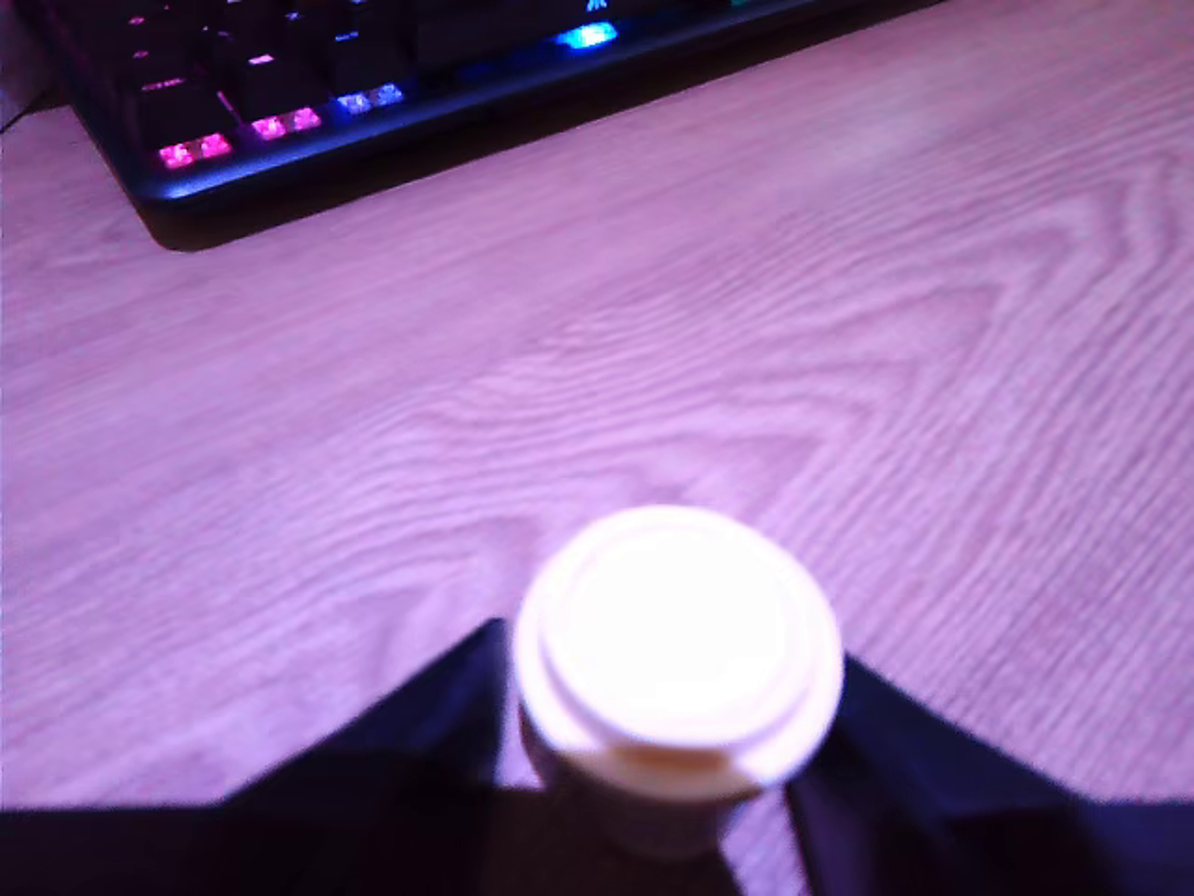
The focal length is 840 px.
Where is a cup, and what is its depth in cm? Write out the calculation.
Location: (678, 644)
Opposite edges: (555, 555), (780, 781)
Size in the image = √((780 − 555)² + (781 − 555)²) = 319 px
True size ≈ 3.4 cm
Distance = focal length × true size ÷ size in the image = 840 × 3.4 ÷ 319 = 9.0 cm
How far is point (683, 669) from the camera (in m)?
0.087
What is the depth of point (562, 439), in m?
0.172
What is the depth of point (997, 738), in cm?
12.7
